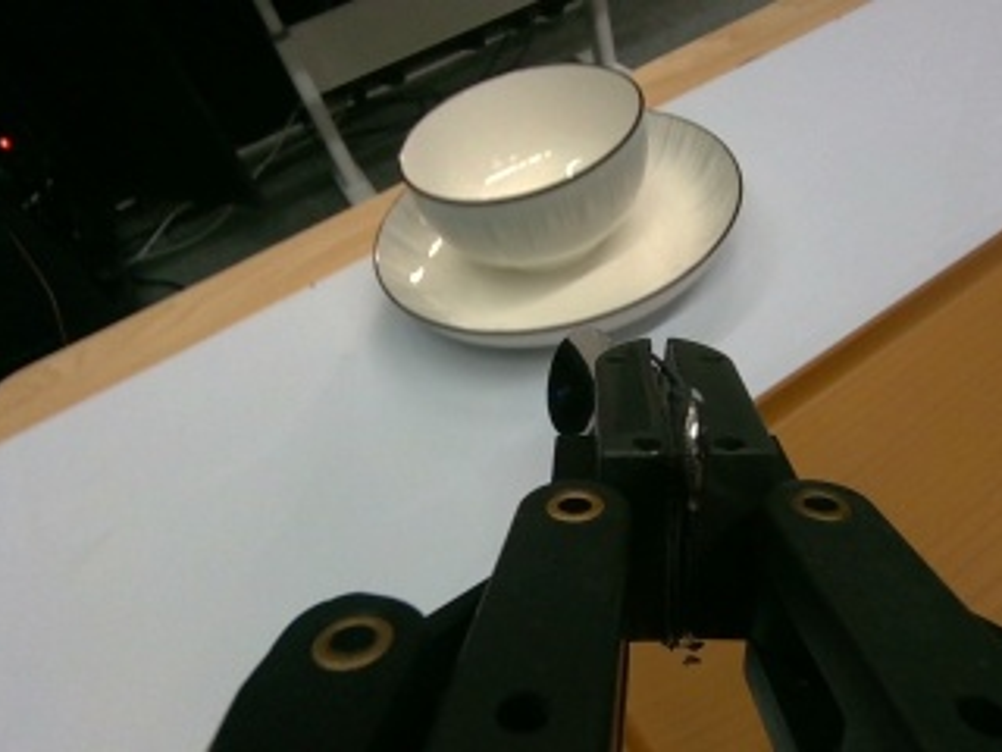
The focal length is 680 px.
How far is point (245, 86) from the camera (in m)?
1.729
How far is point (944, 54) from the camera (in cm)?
42.2
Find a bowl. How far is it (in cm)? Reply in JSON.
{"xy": [524, 155], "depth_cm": 35.4}
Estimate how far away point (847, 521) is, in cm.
7.3
